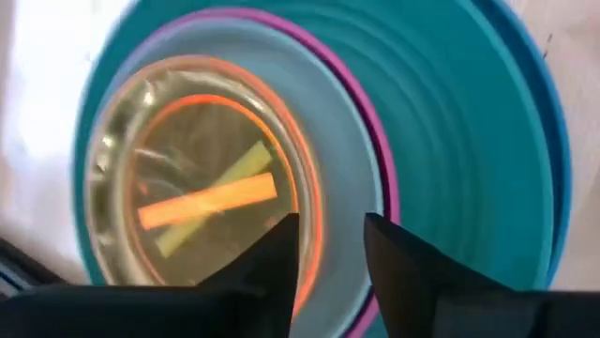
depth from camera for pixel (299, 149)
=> The depth is 146mm.
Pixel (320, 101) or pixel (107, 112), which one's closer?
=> Pixel (320, 101), by the look of it.
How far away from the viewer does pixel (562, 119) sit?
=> 125mm or so.
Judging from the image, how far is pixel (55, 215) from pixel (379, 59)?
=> Roughly 303mm in a straight line.
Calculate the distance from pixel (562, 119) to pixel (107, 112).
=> About 229mm, straight-line.
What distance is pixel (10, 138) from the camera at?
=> Close to 289mm.
